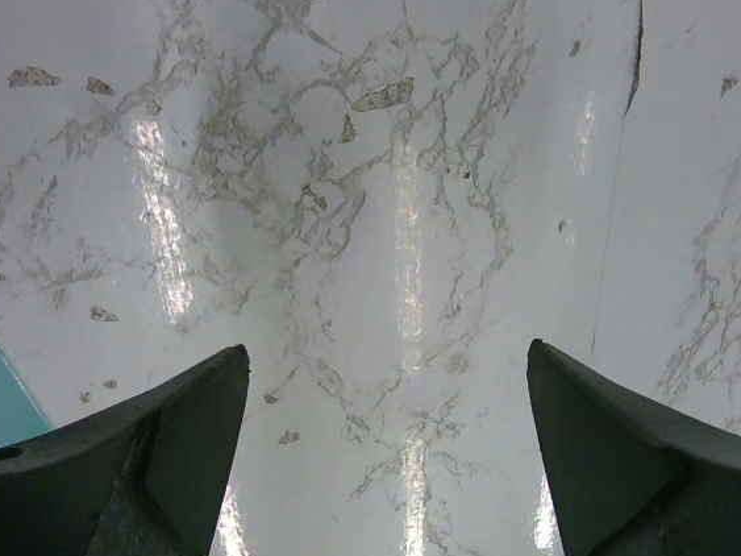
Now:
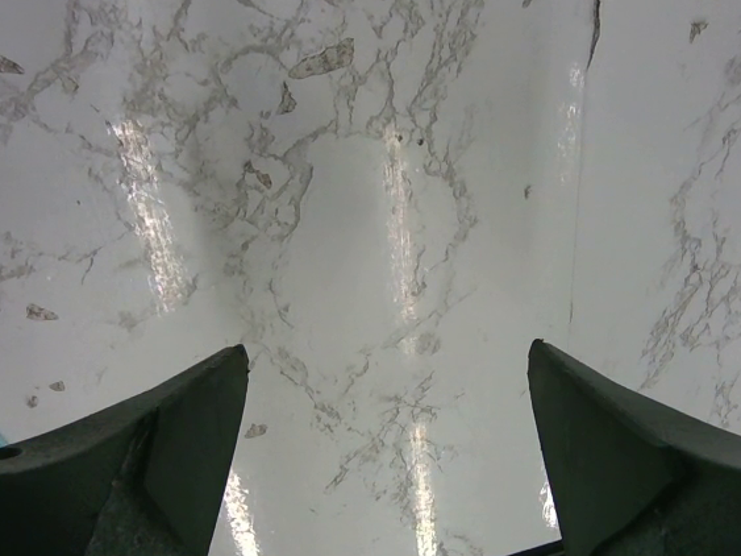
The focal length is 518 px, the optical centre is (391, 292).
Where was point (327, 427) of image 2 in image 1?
[356, 438]
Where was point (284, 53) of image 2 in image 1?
[350, 88]
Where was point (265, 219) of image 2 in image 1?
[317, 238]
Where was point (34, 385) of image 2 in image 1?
[89, 381]
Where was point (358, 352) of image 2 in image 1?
[392, 368]
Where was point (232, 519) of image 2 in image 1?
[257, 523]
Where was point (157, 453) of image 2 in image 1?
on the gripper
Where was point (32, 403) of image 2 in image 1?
[85, 399]
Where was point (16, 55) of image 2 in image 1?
[109, 78]
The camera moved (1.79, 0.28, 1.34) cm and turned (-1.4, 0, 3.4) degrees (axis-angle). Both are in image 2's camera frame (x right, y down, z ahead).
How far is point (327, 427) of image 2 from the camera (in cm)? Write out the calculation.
Same point in image 1: (356, 438)
Lens distortion: small
With the camera's turn undone = (356, 438) rotated by (1.4, 0, -3.4) degrees = (365, 426)
Disparity in x = 365 - 327 = 38 px
Pixels from centre = 365 - 391 = -26 px
Depth = (focal length * move right - pixels from centre * move ahead) / disparity = (518 * 1.79 - (-26) * 1.34) / 38 = (927.22 - (-34.84)) / 38 = 962.06 / 38 = 25.3 cm
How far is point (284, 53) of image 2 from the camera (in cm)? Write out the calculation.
Same point in image 1: (350, 88)
Lens distortion: small
With the camera's turn undone = (350, 88) rotated by (1.4, 0, -3.4) degrees = (337, 76)
Disparity in x = 337 - 284 = 53 px
Pixels from centre = 337 - 391 = -54 px
Depth = (focal length * move right - pixels from centre * move ahead) / disparity = (518 * 1.79 - (-54) * 1.34) / 53 = (927.22 - (-72.36)) / 53 = 999.58 / 53 = 18.9 cm
